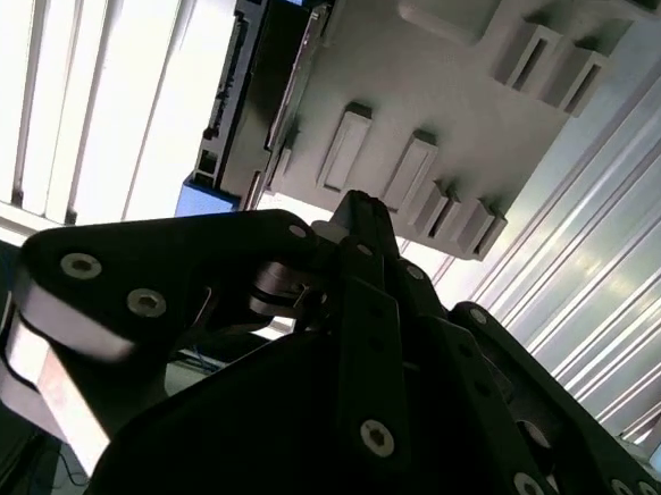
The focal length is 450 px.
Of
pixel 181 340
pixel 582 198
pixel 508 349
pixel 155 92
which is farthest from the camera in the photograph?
pixel 582 198

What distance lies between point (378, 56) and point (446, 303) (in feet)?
0.671

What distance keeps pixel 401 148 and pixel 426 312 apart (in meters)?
0.212

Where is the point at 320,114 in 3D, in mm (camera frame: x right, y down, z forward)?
(-6, -86, 291)

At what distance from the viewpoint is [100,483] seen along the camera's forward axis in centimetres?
5.4

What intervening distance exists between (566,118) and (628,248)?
0.126 m

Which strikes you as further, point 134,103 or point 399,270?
point 134,103

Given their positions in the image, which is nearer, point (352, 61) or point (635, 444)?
point (352, 61)

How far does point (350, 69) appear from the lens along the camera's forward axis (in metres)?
0.278

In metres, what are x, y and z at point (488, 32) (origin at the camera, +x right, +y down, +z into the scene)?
(0.094, -0.128, 0.266)

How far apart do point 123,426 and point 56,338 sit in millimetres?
20

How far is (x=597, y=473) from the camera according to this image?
3.30 inches

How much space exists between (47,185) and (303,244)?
11.91 inches

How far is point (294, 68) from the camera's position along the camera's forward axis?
141mm

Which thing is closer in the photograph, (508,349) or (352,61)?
(508,349)

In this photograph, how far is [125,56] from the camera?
284mm

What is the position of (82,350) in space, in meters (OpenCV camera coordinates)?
(-0.041, 0.017, 0.073)

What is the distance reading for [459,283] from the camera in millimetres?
365

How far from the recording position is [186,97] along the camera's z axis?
296 millimetres

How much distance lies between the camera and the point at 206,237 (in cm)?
9.9

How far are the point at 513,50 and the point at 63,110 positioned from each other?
293 mm

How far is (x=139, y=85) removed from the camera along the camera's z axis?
293 mm

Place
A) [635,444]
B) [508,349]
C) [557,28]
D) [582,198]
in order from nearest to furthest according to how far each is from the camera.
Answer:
[508,349]
[557,28]
[582,198]
[635,444]
